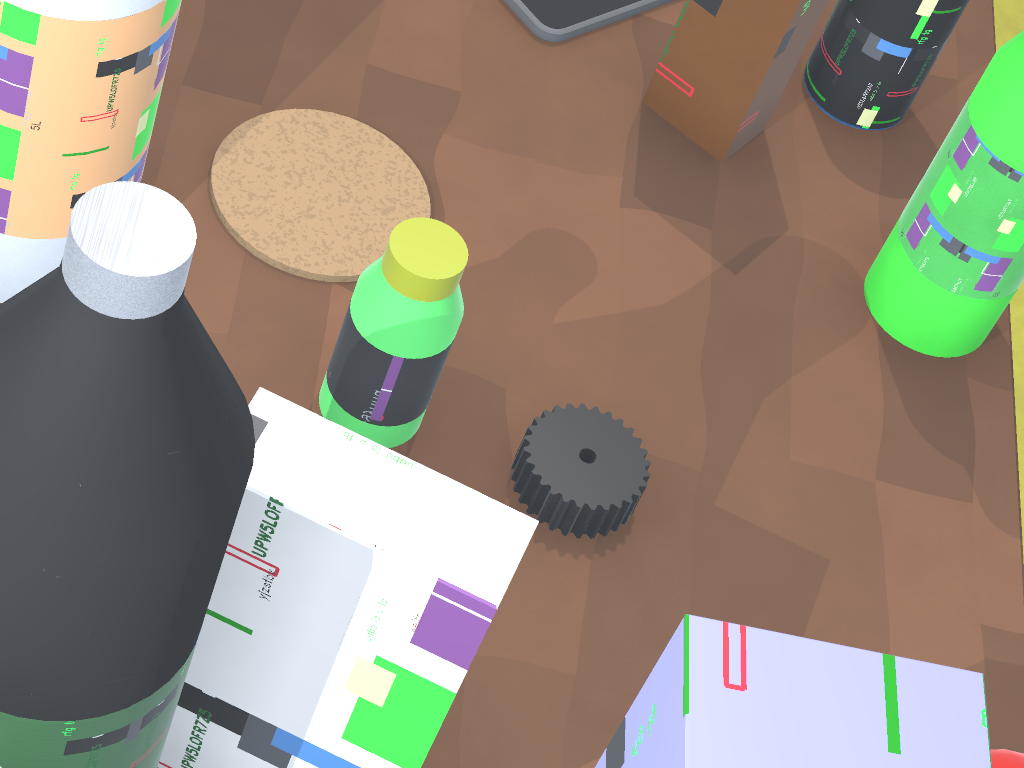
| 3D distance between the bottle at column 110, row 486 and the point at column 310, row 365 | 37 centimeters. |
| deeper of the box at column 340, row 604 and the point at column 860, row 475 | The point at column 860, row 475. |
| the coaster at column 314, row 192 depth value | 103 centimeters. |
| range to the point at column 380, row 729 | 78 centimeters. |
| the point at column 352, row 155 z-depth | 105 centimeters. |
